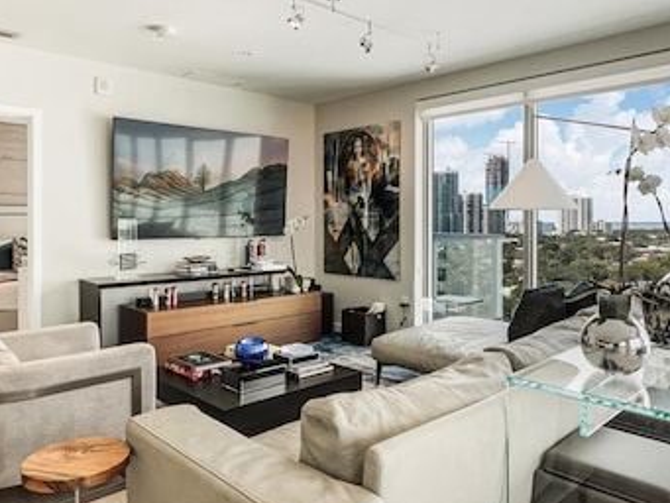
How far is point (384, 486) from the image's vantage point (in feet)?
4.42

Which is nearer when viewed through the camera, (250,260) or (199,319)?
(199,319)

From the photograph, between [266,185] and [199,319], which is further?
[266,185]

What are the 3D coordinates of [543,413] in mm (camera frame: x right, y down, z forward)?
(733, 562, 1845)

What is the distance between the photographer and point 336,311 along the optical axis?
6.07m

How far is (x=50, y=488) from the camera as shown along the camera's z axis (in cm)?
163

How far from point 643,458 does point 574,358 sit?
36 cm

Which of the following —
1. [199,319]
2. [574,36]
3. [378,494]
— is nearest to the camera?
[378,494]

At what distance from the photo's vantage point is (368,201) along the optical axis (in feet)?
18.3

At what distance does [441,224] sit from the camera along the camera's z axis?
5196 millimetres

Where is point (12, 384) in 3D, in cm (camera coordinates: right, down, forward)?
(-139, 57, 238)

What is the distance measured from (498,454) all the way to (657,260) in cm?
290

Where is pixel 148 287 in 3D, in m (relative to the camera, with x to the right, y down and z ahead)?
(-1.59, 0.30, 4.63)

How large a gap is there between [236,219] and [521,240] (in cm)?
281

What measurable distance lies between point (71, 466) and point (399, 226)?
158 inches

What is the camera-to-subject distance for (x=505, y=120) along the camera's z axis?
182 inches

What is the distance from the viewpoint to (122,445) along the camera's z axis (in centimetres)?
185

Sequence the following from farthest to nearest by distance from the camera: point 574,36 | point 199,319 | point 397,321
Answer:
1. point 397,321
2. point 199,319
3. point 574,36

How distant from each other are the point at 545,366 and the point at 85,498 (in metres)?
2.14

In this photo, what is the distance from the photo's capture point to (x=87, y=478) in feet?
5.37

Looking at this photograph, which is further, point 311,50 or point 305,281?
point 305,281

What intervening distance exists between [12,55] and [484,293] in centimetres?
441

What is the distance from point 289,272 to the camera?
5.66m
